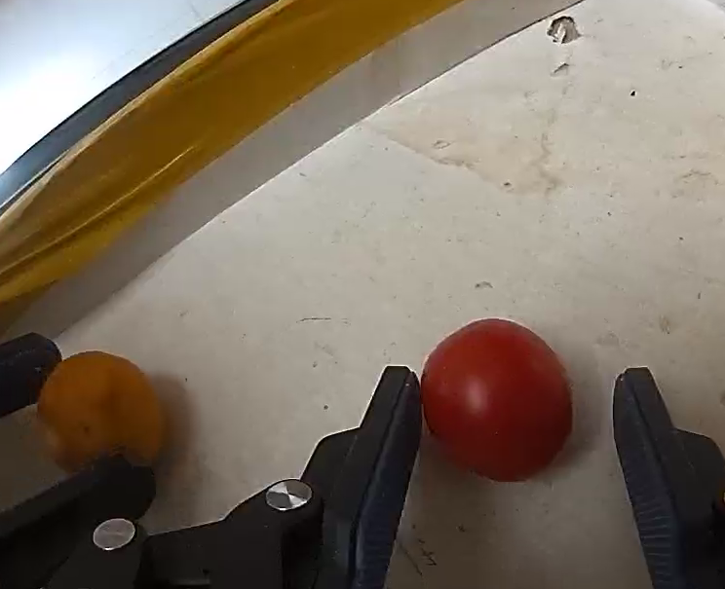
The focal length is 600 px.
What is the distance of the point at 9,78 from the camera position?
1776 mm

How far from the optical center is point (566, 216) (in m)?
0.145

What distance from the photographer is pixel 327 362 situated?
0.146 metres

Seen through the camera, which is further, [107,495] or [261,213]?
[261,213]

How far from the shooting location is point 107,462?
114 millimetres

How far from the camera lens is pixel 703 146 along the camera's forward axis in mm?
141

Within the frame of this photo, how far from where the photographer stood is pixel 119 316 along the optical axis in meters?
0.168

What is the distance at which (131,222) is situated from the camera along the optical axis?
157mm

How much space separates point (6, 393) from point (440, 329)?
115 mm

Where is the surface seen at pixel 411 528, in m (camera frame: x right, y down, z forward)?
(0.009, 0.051, 0.124)

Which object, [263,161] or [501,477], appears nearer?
[501,477]

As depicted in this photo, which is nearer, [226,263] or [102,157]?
[102,157]

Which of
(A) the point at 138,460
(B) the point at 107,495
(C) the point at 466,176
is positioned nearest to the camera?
(B) the point at 107,495

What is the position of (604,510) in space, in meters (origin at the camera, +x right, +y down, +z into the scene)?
(0.049, 0.047, 0.114)

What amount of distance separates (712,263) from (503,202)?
0.056 m

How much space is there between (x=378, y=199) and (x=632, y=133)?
2.87 inches

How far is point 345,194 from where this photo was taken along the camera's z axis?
16.4 centimetres

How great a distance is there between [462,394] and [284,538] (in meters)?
0.047

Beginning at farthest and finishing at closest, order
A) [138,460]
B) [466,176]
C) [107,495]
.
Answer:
[466,176], [138,460], [107,495]

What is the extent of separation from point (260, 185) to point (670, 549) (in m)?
0.142

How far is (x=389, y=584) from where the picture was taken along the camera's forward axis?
0.120m

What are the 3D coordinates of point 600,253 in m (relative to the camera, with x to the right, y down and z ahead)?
(0.058, -0.010, 0.138)

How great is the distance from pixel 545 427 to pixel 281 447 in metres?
0.064
